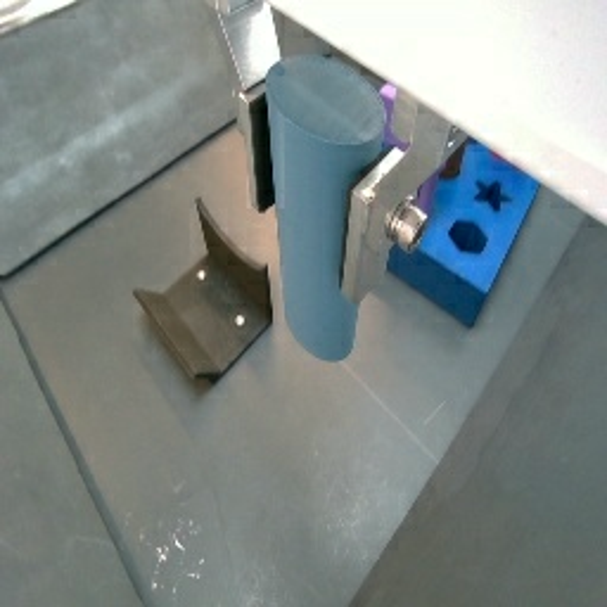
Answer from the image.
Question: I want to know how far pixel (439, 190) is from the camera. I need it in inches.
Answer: The depth is 18.0 in.

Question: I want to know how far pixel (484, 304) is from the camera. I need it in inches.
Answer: The depth is 17.2 in.

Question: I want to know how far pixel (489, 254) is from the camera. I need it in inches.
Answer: The depth is 16.0 in.

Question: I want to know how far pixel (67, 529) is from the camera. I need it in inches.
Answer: The depth is 12.1 in.

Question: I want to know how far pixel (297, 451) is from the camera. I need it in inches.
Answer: The depth is 14.3 in.

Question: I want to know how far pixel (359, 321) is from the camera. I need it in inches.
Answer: The depth is 17.0 in.

